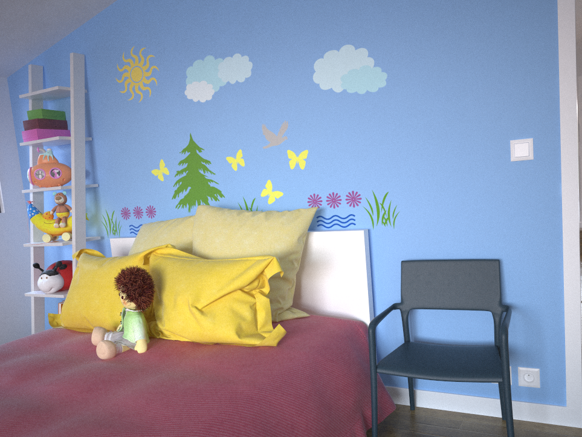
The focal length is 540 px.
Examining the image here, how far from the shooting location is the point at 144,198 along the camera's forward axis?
118 inches

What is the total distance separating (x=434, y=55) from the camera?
218 centimetres

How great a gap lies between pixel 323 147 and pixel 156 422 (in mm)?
1459

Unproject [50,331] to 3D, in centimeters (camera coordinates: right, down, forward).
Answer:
(-108, 51, 238)

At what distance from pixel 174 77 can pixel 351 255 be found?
4.37ft

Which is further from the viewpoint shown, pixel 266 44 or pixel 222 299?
pixel 266 44

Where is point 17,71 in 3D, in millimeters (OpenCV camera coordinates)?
(-1705, -916, 3400)

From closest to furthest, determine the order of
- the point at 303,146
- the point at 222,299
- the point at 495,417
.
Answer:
the point at 222,299, the point at 495,417, the point at 303,146

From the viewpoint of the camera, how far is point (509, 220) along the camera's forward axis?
2101 mm

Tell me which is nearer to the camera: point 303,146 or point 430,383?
point 430,383

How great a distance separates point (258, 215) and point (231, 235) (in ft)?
0.49

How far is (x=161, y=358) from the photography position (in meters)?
1.88

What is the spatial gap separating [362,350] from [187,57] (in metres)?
1.69

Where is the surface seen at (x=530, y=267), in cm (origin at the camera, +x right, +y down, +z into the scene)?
(93, 19, 208)

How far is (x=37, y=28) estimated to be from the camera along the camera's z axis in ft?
9.78

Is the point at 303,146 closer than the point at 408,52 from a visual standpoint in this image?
No

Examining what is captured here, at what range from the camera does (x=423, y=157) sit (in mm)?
2237

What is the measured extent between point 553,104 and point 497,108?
19 cm

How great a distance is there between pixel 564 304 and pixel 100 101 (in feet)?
8.45

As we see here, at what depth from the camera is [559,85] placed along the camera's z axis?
77.4 inches

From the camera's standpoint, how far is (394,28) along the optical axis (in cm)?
224

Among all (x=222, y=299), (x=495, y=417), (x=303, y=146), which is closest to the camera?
(x=222, y=299)

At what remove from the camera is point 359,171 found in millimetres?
2380
